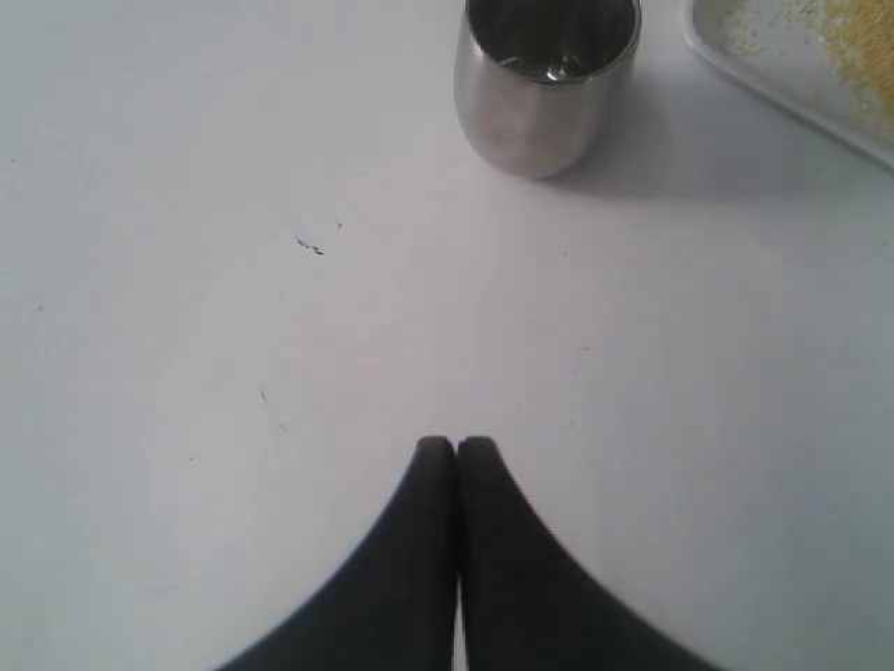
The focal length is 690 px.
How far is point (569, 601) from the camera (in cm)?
7.0
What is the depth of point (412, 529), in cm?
8.5
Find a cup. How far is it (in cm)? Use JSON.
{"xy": [545, 66], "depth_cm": 32.5}
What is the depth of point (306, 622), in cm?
6.7
